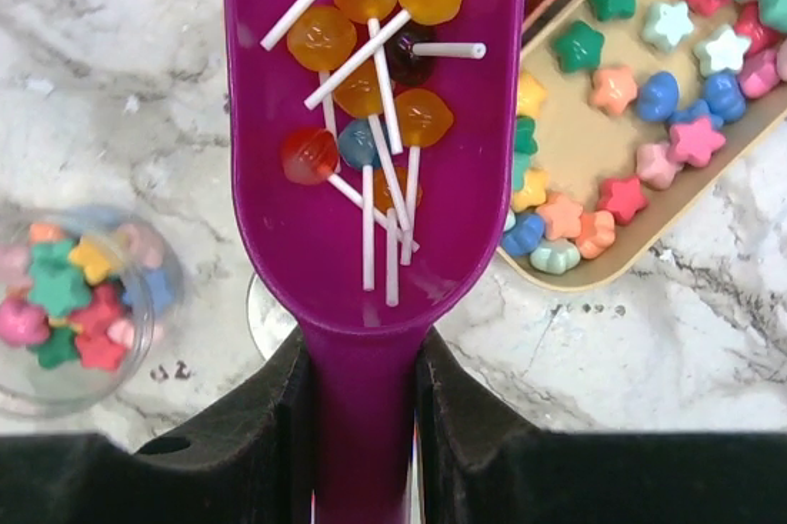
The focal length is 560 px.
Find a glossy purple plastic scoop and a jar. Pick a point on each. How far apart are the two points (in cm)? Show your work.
Glossy purple plastic scoop: at (300, 230), depth ≈ 13.0 cm
Jar: at (2, 373), depth ≈ 27.8 cm
Offset in the image plane ≈ 18.7 cm
Depth offset = 27.8 - 13.0 = 14.8 cm
Distance = sqrt(offset in the image plane^2 + depth offset^2) = sqrt(18.7^2 + 14.8^2) = 23.8 cm
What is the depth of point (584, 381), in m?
0.302
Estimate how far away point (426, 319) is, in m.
0.114
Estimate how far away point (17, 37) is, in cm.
25.5
